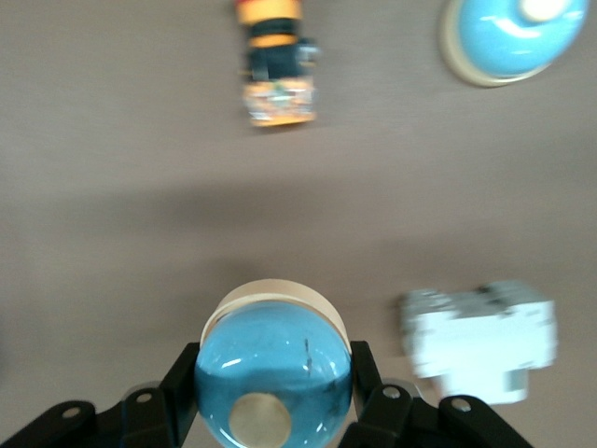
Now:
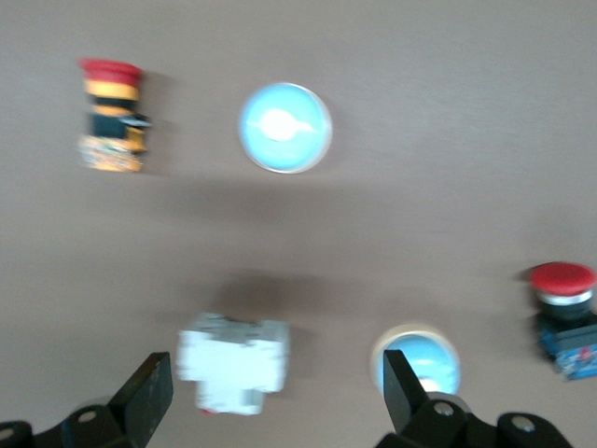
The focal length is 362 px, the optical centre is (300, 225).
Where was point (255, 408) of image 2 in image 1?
[521, 392]
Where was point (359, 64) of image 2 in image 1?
out of view
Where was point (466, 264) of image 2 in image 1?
out of view
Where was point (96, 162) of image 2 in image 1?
[268, 117]
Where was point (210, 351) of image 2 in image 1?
[457, 333]
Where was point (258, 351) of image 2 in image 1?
[523, 318]
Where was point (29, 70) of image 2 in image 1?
[133, 24]
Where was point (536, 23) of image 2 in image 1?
out of view
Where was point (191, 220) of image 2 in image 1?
[381, 176]
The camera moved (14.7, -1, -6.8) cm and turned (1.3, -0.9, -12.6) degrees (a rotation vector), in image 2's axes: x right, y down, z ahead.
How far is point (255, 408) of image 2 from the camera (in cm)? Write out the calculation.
Match in image 1: (521, 392)
Lens distortion: small
Corrected for the turn = (521, 392) rotated by (-1.3, 0.9, 12.6) degrees = (488, 450)
Parallax in x = 488 - 255 = 233 px
Pixels from centre = 488 - 300 = 188 px
Depth = (focal length * move right - pixels from centre * move ahead) / parallax = (362 * 14.7 - 188 * (-6.8)) / 233 = (5321.4 - (-1278.4)) / 233 = 6599.8 / 233 = 28.3 cm
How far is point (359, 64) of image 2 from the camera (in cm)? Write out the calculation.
Match in image 1: out of view, so can't triangulate
Depth by eye ~ 25.7 cm
